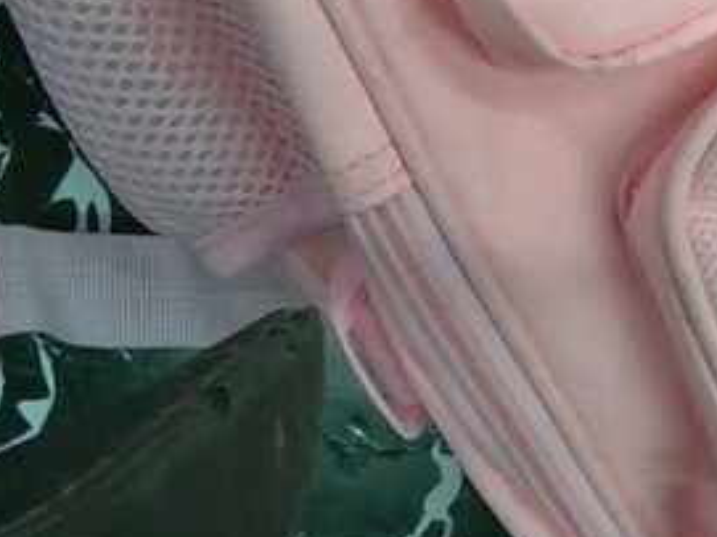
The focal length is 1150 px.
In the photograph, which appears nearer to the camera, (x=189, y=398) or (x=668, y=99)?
(x=189, y=398)

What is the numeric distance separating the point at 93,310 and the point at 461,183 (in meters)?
0.12

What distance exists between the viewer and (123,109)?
216mm

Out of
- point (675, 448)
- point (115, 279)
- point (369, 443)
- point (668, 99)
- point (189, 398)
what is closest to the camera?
point (189, 398)

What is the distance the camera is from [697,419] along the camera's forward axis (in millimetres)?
210

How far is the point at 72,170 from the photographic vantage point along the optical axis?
27.8cm

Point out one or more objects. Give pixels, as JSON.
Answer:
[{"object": "mesh side pocket", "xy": [141, 22]}]

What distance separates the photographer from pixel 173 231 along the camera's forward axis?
9.29 inches

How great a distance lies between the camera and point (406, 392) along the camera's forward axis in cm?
21.7

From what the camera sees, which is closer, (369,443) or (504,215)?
(504,215)

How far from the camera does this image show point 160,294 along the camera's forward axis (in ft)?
0.93

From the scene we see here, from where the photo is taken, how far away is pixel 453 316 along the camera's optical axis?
20.0cm

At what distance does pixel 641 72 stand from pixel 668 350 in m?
0.05

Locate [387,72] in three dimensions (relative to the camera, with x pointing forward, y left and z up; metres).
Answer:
(0.184, -0.005, 0.031)

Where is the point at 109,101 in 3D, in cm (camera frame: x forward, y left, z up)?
(21.5, 4.2, 3.0)

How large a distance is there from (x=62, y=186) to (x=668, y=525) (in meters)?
0.15

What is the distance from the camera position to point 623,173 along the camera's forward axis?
0.20 metres
